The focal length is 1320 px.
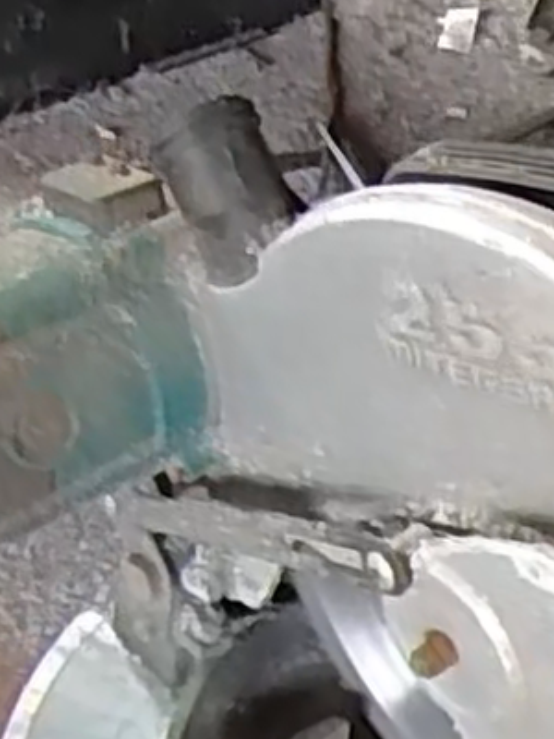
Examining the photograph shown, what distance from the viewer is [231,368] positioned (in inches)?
18.97

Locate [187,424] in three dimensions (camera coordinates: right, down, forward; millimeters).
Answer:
(-33, 20, 500)

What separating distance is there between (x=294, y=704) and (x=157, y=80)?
2.296 ft

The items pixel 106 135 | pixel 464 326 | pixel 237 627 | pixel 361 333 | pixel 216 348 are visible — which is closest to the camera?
pixel 464 326

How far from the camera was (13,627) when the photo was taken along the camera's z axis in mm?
715

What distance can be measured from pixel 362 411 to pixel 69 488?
0.117m

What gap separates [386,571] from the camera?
402 millimetres

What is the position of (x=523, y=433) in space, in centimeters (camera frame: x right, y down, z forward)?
(6.9, 1.7, 37.0)

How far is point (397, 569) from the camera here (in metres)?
0.401

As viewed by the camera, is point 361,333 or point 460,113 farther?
point 460,113

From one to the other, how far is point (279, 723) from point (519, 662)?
0.212 m

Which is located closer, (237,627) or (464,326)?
(464,326)

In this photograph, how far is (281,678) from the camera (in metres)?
0.576

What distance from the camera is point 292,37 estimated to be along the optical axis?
3.987 feet

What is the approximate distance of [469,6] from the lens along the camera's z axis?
4.216 feet

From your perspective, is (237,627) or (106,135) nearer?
(237,627)

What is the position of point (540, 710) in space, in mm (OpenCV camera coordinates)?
(73, 94, 379)

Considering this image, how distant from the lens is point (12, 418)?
452 millimetres

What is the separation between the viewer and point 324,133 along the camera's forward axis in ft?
3.504

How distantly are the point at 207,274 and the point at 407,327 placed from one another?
0.105 metres

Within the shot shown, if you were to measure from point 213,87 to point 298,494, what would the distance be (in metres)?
0.744

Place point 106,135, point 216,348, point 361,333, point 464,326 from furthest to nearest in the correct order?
point 106,135
point 216,348
point 361,333
point 464,326

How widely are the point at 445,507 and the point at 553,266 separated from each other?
0.103 metres
